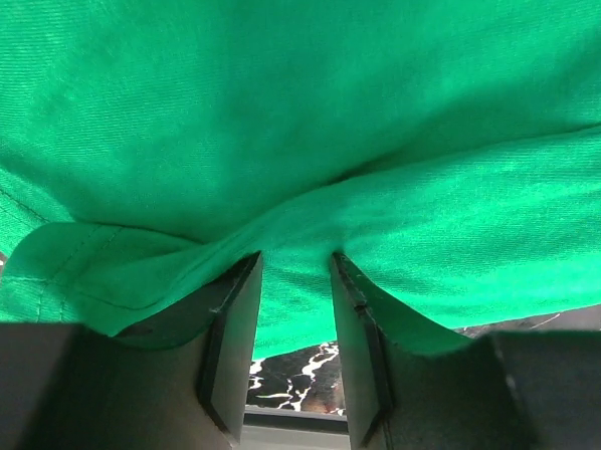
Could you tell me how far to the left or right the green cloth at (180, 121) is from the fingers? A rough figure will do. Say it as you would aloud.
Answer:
Left by three centimetres
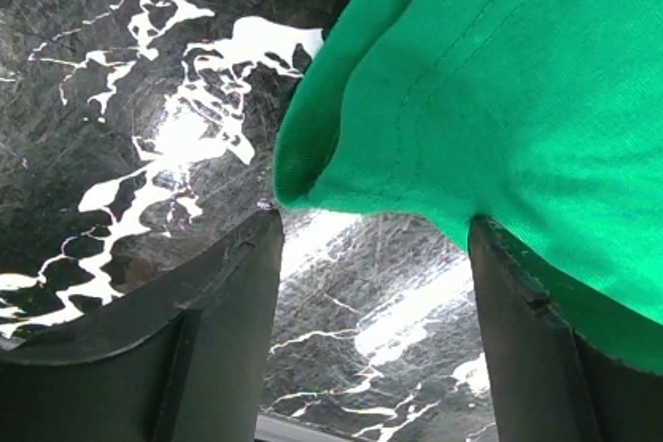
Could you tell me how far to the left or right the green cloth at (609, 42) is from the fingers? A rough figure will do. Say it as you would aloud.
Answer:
Right by five centimetres
